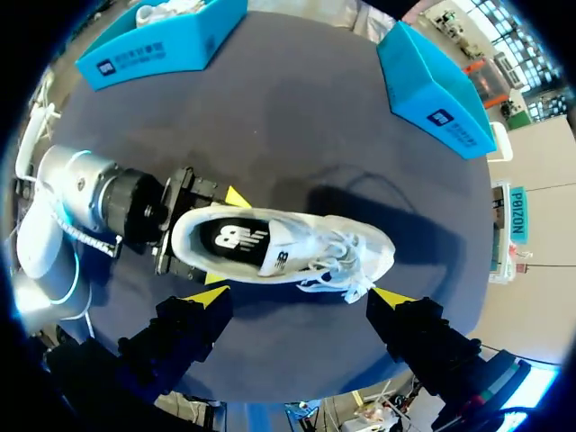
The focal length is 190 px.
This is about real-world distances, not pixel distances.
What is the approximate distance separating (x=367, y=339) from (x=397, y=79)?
0.568 metres

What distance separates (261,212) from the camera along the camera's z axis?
6.71 inches

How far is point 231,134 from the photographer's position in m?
0.257

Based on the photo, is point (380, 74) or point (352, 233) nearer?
point (352, 233)

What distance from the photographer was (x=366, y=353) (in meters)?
0.301

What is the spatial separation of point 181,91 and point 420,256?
0.578 m

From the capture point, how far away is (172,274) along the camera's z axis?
226 millimetres

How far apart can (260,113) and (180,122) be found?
0.138m

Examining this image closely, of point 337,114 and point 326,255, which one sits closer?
point 326,255

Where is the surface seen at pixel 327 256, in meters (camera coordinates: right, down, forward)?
(0.028, 0.036, 0.195)

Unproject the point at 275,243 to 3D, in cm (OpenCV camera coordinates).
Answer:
(-2.1, 1.8, 15.7)

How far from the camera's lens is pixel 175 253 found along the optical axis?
0.422 ft

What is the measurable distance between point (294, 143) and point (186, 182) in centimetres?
17.2

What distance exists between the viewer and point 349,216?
29.8 cm

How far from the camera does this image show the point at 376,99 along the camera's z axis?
334 millimetres

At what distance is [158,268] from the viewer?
0.564ft

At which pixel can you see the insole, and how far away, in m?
[247, 241], 0.220 m
